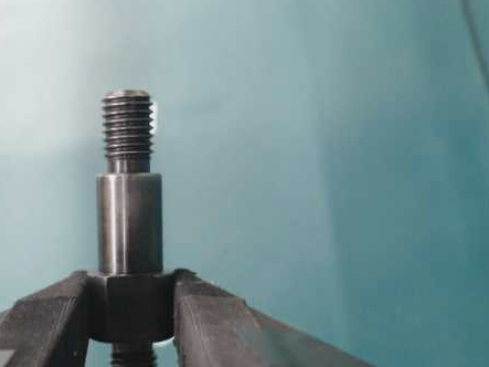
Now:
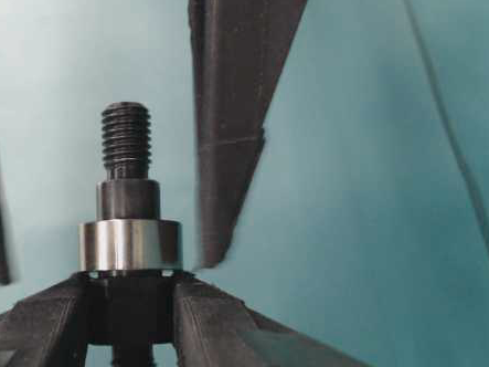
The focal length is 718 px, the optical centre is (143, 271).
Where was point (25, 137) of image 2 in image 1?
[35, 54]
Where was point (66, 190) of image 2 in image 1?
[77, 109]
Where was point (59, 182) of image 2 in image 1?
[69, 101]
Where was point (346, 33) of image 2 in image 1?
out of view
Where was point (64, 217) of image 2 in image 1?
[75, 137]
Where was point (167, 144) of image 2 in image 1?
[182, 62]
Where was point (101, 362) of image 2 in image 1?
hidden
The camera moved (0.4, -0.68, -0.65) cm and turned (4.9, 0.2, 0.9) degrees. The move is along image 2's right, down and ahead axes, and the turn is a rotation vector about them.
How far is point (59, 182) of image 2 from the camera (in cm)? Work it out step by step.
In image 1: (69, 101)
Lens distortion: small
Corrected for the turn = (69, 101) rotated by (-4.9, -0.2, -0.9) degrees = (66, 166)
Parallax in y = 166 - 182 = -16 px
Pixels from centre = 166 - 271 = -105 px
Depth = (focal length · move down - pixels from centre · move ahead) / parallax = (718 · (-0.68) - (-105) · (-0.65)) / (-16) = (-488.24 - 68.25) / (-16) = -556.49 / (-16) = 34.8 cm
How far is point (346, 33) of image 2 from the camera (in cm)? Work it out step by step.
In image 1: out of view, so can't triangulate
Depth by eye ≈ 35.8 cm
